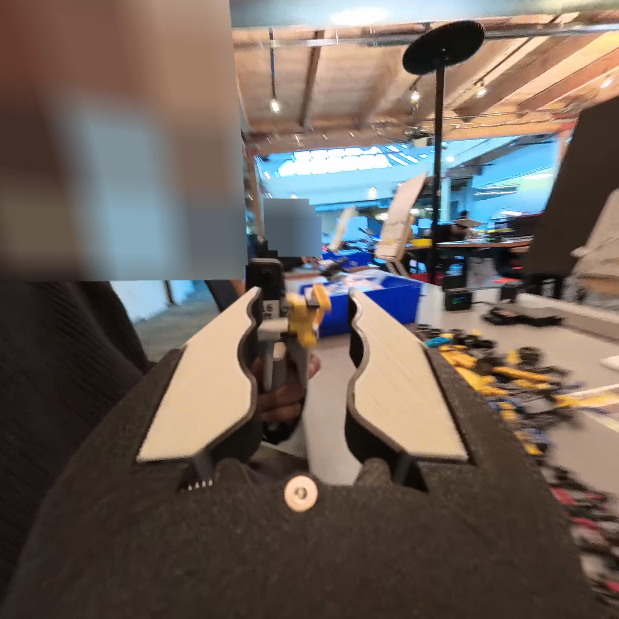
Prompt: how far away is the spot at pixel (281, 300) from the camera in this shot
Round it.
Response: 14 inches.

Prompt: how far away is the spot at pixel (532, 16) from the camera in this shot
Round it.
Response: 136 inches.

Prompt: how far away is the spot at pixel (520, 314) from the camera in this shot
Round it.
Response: 26 inches.

